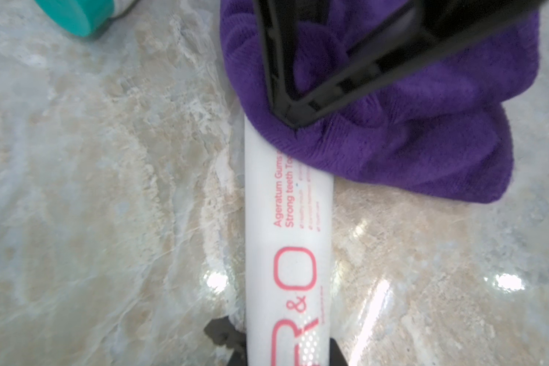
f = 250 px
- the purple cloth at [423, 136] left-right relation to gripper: Right
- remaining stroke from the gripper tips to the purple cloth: 5.4 cm
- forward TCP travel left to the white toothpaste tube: 2.2 cm
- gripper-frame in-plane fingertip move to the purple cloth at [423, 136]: Right: 6.2 cm, up: 6.3 cm
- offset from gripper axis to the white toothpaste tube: Left: 0.0 cm, up: 5.1 cm
